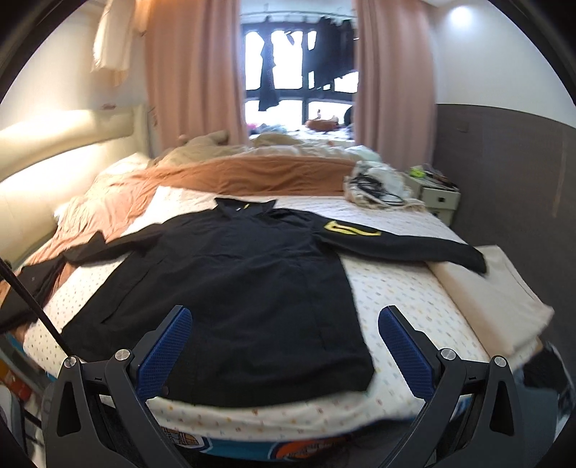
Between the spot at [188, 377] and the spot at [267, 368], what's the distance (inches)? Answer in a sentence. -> The actual distance between the spot at [188, 377] and the spot at [267, 368] is close to 5.2 in.
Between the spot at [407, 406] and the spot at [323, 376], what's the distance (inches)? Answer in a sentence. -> The actual distance between the spot at [407, 406] and the spot at [323, 376] is close to 6.2 in.
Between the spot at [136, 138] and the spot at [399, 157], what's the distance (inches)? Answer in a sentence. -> The actual distance between the spot at [136, 138] and the spot at [399, 157] is close to 85.7 in.
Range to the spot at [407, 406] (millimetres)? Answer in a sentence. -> The distance between the lens and the spot at [407, 406] is 246 mm.
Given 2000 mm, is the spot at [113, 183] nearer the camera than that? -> Yes
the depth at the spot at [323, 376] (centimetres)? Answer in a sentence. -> The z-distance from the camera to the spot at [323, 376] is 30.2 cm.
